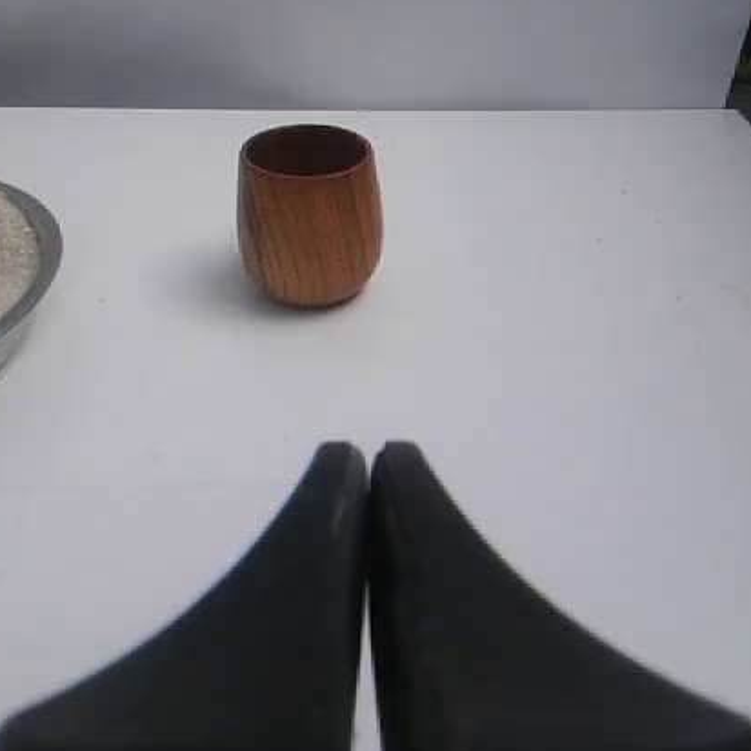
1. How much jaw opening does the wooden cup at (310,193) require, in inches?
2.9 inches.
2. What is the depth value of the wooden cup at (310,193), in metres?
0.417 metres.
